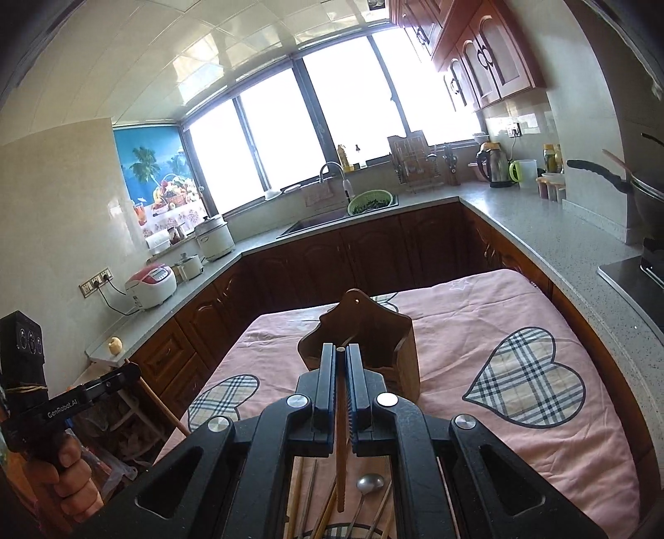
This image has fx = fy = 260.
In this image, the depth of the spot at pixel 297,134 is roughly 6.3 feet.
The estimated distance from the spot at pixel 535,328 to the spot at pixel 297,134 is 7.2 feet.
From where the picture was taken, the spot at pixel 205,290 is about 4.3 feet away.
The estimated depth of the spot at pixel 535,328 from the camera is 1.2 feet.
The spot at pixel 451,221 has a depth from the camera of 4.3 feet.
